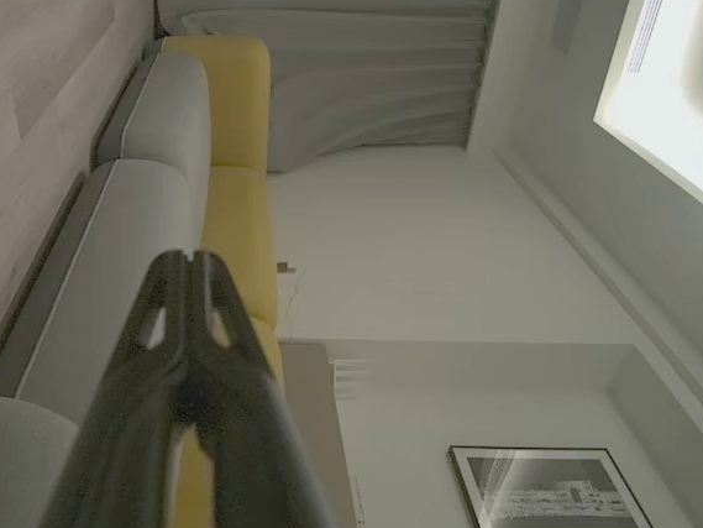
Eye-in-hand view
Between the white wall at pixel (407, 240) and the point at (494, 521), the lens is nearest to the point at (494, 521).
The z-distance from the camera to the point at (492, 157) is four hundred thirty-six centimetres.
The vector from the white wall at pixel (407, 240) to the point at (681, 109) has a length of one hundred forty-four centimetres.
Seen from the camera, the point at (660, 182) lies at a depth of three hundred twenty-three centimetres.
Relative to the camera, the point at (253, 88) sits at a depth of two hundred ninety-four centimetres.
